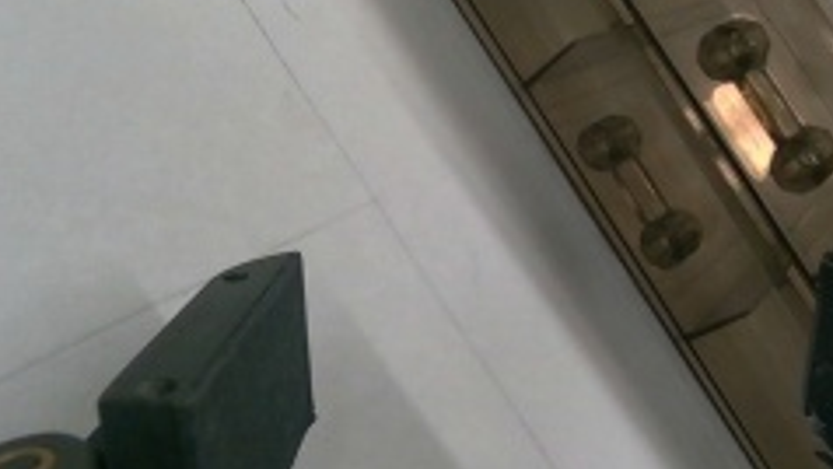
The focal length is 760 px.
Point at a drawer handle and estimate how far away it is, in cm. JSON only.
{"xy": [733, 43], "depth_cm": 14.1}
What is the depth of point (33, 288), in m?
0.105
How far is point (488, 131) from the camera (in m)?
0.174
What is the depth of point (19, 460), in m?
0.062
